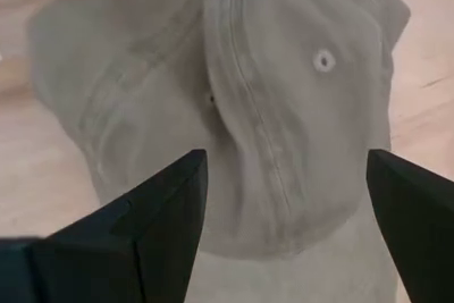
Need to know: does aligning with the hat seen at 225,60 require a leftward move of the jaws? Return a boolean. true
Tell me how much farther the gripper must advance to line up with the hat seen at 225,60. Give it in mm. 52 mm along the approach axis.
